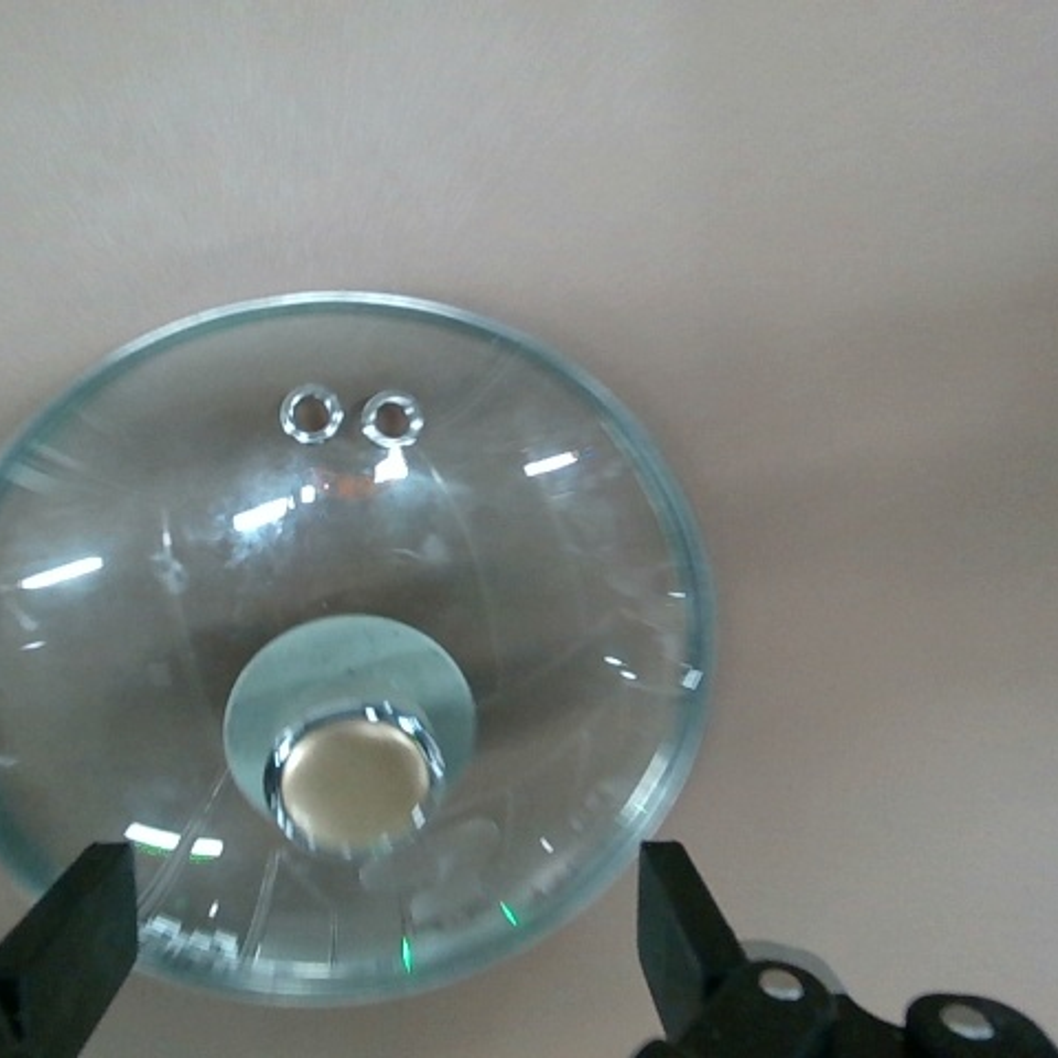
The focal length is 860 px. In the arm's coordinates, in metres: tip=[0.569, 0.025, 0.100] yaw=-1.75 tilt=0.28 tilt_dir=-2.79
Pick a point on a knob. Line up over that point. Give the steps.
Knob: pixel (360, 785)
Spot straight below the gripper: (370, 722)
Gap right in the picture: about -0.004 m
Gap up in the picture: about -0.016 m
Picture right, in the arm's axes = (cos(yaw), sin(yaw)) = (cos(-1.75), sin(-1.75)) = (-0.178, -0.984)
Picture up, in the arm's axes = (-sin(yaw), cos(yaw)) = (0.984, -0.178)
Move = gap right * picture right + gap up * picture up = -0.004 * (-0.178, -0.984) + (-0.016) * (0.984, -0.178) = (-0.015, 0.007) m
Goal = tip + move = (0.569, 0.025) + (-0.015, 0.007) = (0.554, 0.032) m
Distance to move = sqrt((-0.015)^2 + 0.007^2) = 0.017 m
Lined up before moving (within 0.02 m)? 0.017 < 0.02, so yes
